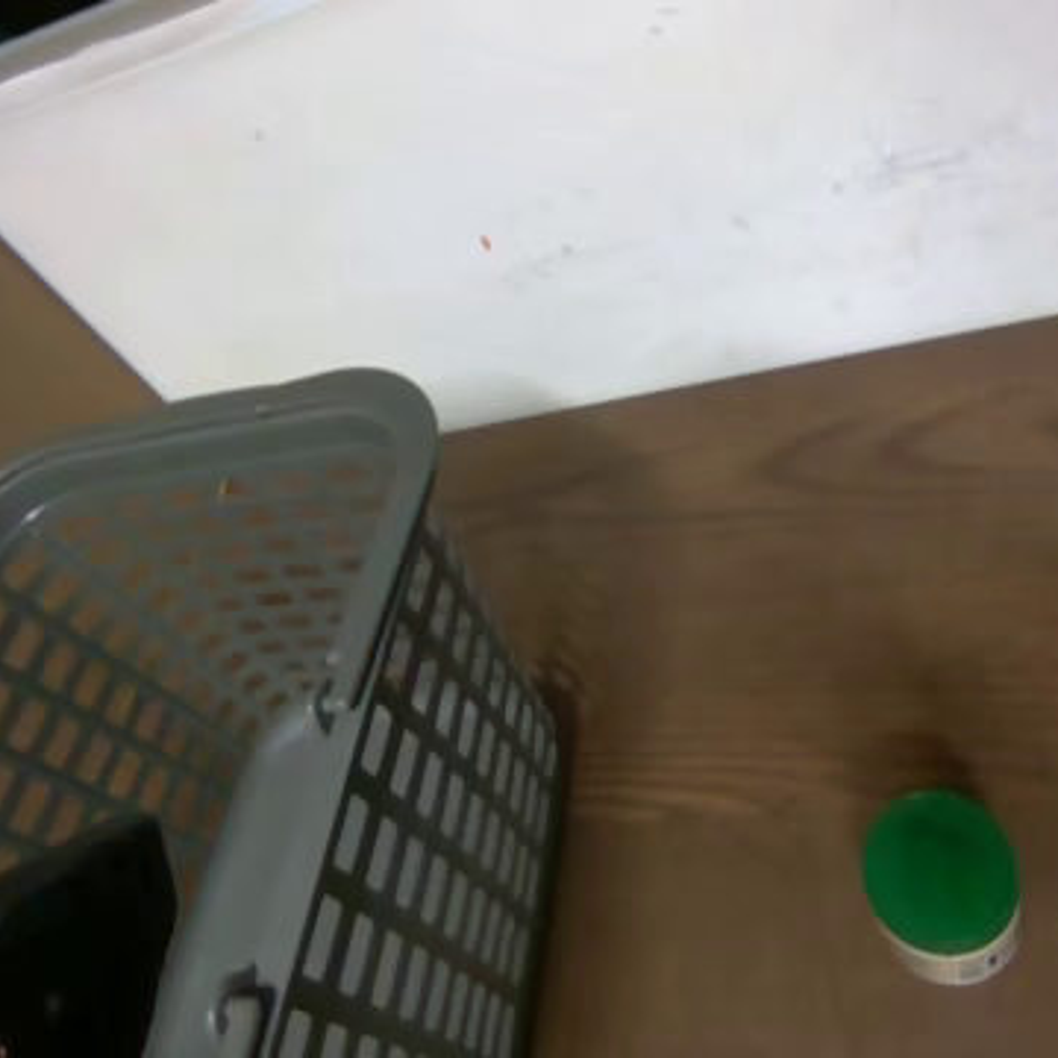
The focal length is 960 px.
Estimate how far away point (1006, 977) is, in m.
0.450
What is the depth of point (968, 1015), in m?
0.446
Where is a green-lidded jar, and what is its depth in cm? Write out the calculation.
Pixel: (938, 853)
Endpoints: (865, 887), (1018, 887)
Apparent size = 1018 - 865 = 153 px
True size ≈ 6.3 cm
Depth = focal length · true size / apparent size = 960 · 6.3 / 153 = 39.5 cm
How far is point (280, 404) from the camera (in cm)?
44.0
